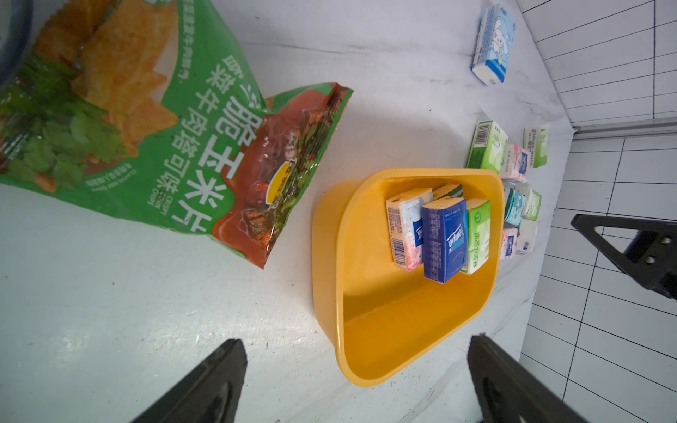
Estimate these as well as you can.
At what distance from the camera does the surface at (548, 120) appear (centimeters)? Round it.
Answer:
52 centimeters
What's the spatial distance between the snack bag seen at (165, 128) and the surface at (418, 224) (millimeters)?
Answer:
214 millimeters
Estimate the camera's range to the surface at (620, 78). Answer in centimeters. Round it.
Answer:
47 centimeters
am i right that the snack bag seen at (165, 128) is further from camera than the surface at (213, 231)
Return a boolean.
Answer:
false
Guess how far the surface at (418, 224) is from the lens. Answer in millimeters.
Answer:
247 millimeters
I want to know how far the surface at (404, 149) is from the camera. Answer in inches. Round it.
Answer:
11 inches
